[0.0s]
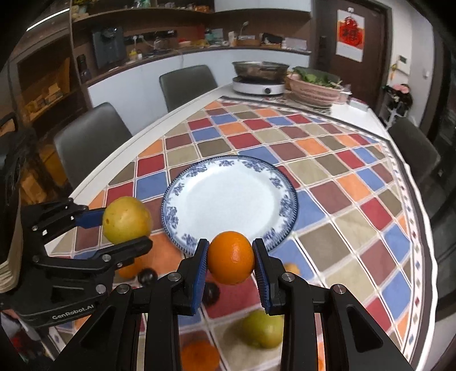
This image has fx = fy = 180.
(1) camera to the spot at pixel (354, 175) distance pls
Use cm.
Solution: approx. 32.1 cm
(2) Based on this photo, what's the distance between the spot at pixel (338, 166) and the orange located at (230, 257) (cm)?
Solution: approx. 36.4 cm
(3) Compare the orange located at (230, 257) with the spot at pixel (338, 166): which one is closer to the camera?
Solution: the orange located at (230, 257)
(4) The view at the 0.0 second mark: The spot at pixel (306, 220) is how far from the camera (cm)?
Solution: approx. 25.5 cm
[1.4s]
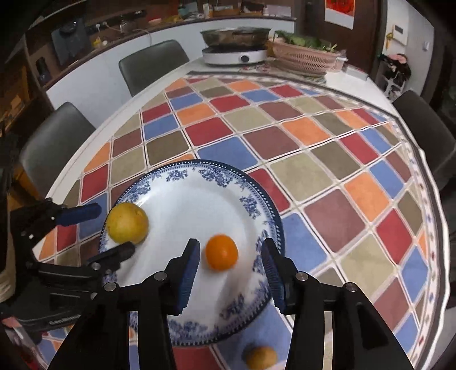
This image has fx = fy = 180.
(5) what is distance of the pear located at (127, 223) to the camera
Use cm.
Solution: approx. 15.1 cm
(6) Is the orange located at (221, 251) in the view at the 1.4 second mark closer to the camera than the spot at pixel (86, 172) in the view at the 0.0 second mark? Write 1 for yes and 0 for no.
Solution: 1
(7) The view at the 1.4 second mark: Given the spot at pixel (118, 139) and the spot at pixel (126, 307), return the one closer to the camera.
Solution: the spot at pixel (126, 307)
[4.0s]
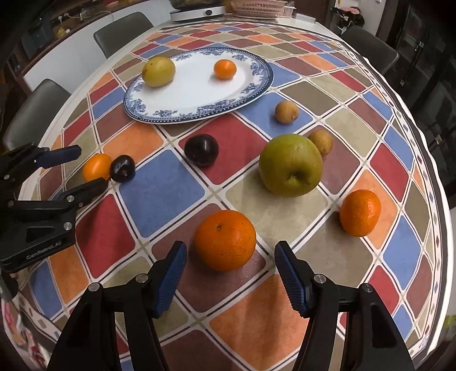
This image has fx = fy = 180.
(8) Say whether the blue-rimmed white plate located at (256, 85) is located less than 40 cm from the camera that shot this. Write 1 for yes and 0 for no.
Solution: 1
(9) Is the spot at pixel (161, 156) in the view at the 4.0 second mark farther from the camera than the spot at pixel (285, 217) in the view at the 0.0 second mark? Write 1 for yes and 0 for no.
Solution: 0
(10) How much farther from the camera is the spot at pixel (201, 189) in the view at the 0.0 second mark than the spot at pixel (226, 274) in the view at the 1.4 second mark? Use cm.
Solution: 14.4 cm
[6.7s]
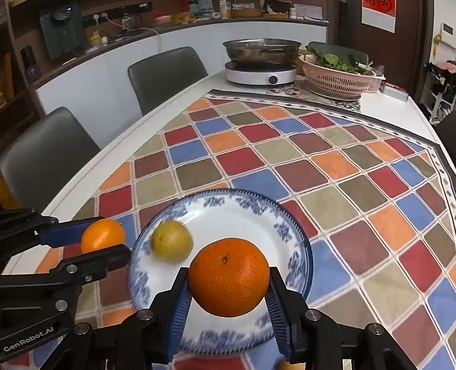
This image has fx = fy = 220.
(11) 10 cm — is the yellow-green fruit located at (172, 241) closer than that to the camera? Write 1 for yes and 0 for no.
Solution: 0
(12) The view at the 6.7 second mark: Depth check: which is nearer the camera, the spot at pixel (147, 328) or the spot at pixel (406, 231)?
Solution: the spot at pixel (147, 328)
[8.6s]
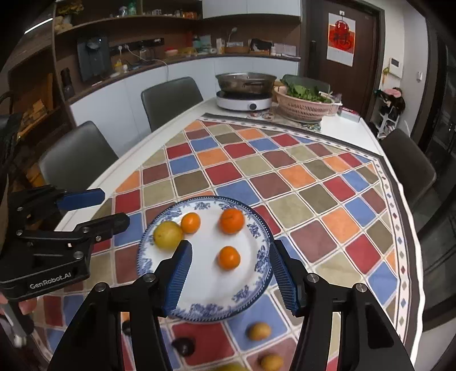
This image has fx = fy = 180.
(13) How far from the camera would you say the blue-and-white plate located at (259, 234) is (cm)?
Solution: approx. 27.4 cm
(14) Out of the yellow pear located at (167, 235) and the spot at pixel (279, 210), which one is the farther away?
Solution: the spot at pixel (279, 210)
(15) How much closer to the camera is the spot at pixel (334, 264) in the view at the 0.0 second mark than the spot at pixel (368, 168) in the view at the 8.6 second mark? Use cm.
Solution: 21.1 cm
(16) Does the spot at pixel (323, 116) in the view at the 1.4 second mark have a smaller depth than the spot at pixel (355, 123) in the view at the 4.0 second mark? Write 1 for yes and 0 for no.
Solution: 0
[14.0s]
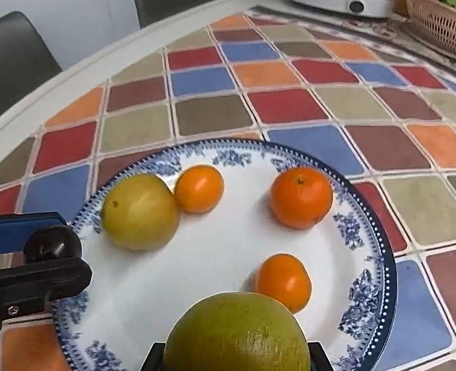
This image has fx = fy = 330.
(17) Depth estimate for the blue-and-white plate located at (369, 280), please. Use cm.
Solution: approx. 17.7 cm
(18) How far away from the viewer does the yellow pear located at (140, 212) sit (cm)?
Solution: approx. 18.1 cm
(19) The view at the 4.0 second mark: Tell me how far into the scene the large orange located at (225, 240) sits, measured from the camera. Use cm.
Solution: approx. 10.1 cm
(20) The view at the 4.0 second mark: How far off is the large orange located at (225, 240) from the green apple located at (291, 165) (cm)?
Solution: approx. 6.4 cm
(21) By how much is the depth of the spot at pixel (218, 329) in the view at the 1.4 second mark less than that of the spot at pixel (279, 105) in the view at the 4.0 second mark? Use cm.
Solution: 3.8 cm
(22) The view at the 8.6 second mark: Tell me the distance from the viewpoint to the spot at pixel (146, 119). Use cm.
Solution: approx. 103.8 cm
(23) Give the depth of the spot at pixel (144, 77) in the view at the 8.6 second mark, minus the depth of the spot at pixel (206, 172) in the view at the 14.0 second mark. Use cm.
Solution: 64.6 cm
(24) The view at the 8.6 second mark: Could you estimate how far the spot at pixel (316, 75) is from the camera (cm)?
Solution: approx. 154.7 cm
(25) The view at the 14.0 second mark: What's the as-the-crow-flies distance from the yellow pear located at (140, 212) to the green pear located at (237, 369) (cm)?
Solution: approx. 12.0 cm
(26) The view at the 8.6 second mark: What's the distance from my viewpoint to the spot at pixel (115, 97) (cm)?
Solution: approx. 75.3 cm
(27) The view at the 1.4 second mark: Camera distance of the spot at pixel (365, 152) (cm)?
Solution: approx. 24.0 cm
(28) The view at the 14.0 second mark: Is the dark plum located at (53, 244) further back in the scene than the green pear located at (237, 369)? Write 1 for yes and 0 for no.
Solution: 1
